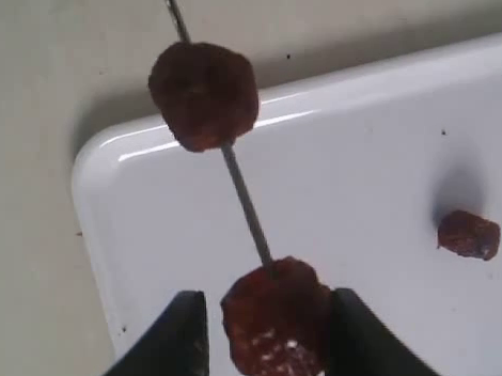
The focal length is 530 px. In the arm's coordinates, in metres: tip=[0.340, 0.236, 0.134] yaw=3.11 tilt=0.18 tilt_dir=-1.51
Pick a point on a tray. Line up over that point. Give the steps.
Tray: at (355, 157)
Where the gripper would land: (266, 330)
Error right in the image ≈ 0.045 m
Error up in the image ≈ 0.021 m
Image right, in the arm's axes = (cos(yaw), sin(yaw)) = (cos(3.11), sin(3.11)) = (-1.000, 0.032)
Image up, in the arm's axes = (-sin(yaw), cos(yaw)) = (-0.032, -1.000)
Move = error right × image right + error up × image up = 0.045 × (-1.000, 0.032) + 0.021 × (-0.032, -1.000) = (-0.046, -0.020) m
Target = tip + move = (0.340, 0.236) + (-0.046, -0.020) = (0.294, 0.216) m
Length of the move = √((-0.046)² + (-0.020)²) = 0.050 m
Lined up before moving (within 0.02 m)? 0.050 ≥ 0.02, so no
